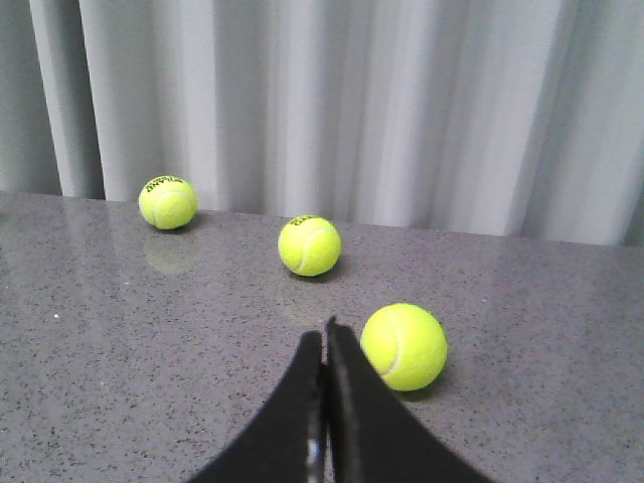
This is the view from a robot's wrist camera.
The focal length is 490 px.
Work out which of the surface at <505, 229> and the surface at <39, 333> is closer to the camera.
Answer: The surface at <39, 333>
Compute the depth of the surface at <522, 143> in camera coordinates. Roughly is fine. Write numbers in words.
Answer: Sixty-three centimetres
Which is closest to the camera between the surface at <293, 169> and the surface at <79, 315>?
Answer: The surface at <79, 315>
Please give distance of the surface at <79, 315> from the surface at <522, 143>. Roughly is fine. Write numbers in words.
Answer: Fifty-four centimetres
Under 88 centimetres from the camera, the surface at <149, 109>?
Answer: Yes
